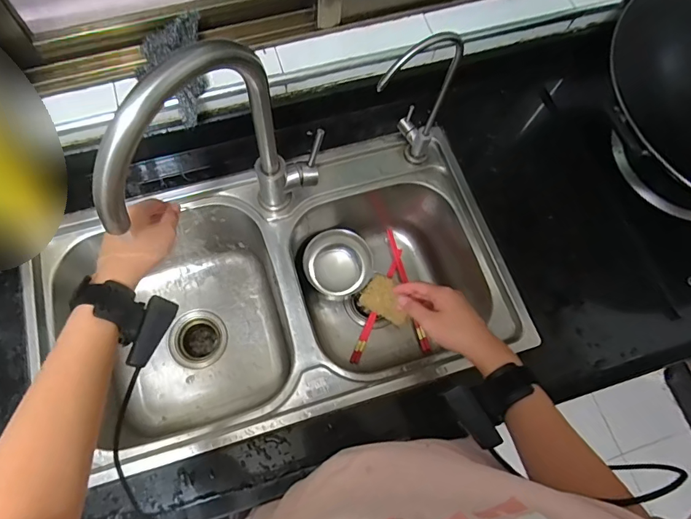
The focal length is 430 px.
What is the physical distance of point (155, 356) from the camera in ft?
2.519

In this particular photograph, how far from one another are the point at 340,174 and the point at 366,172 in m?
0.045

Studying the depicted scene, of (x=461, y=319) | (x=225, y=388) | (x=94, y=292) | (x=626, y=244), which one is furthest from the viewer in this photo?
(x=225, y=388)

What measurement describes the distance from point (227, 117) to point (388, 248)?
404 mm

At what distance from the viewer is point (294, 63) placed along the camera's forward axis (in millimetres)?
661

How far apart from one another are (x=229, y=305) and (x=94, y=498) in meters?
0.384

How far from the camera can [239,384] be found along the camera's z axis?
30.54 inches

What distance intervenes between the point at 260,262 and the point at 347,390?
33.2 cm

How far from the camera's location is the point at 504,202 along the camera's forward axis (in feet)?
2.389

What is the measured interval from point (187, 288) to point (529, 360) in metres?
0.609

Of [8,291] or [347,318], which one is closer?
[8,291]

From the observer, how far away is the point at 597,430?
1.408 meters

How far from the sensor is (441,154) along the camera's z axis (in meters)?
0.742

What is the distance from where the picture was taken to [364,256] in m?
0.811

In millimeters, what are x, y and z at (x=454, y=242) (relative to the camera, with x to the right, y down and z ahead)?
(213, -33, 871)

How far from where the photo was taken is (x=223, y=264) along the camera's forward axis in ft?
2.770

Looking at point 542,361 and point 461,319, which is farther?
point 542,361

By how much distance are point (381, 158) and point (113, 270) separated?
0.481m

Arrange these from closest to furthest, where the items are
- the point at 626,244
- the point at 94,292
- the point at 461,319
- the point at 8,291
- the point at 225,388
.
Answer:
the point at 94,292, the point at 461,319, the point at 8,291, the point at 626,244, the point at 225,388

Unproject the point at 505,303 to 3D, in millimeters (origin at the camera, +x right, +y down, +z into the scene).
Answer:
(240, 66, 674)

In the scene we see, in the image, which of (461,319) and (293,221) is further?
(293,221)

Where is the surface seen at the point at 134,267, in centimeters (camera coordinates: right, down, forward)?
(-20.2, 0.7, 39.6)

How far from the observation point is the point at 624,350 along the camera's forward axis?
66.1cm
